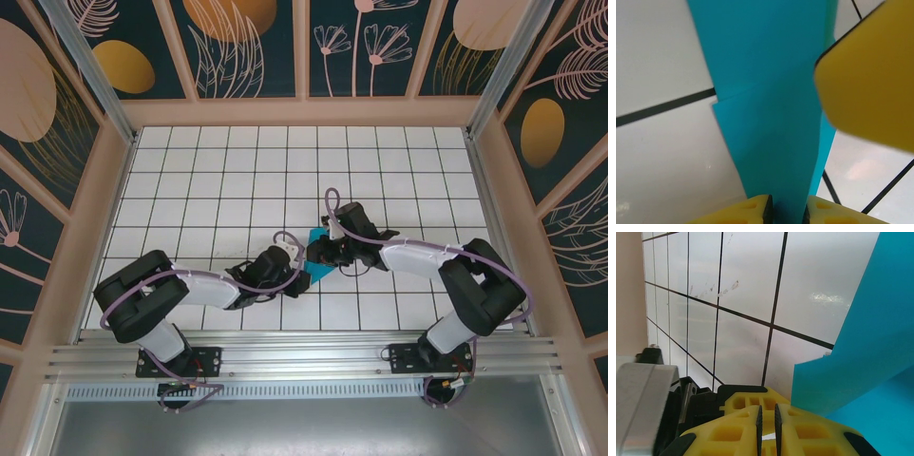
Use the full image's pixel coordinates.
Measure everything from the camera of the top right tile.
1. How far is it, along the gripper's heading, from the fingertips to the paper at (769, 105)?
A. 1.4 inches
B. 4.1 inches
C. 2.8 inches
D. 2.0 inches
A
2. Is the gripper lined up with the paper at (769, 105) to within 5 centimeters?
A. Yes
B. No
A
